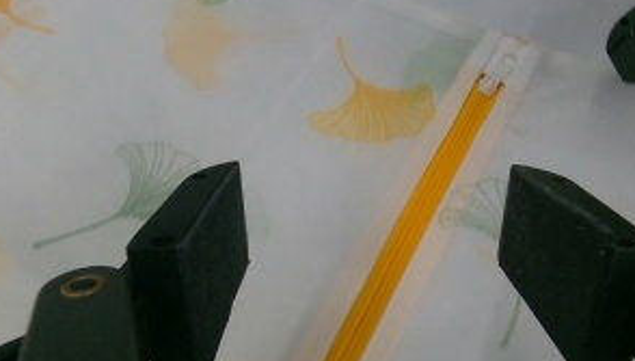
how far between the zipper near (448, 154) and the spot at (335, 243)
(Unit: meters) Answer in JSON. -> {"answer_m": 0.060}
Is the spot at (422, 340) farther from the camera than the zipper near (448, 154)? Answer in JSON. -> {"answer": false}
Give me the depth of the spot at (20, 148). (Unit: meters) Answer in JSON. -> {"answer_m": 0.184}
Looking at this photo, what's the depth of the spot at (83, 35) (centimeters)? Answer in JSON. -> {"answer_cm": 21.6}
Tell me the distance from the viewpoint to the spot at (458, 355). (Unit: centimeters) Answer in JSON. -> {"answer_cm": 14.4}
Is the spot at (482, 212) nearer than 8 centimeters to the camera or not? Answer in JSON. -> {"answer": false}
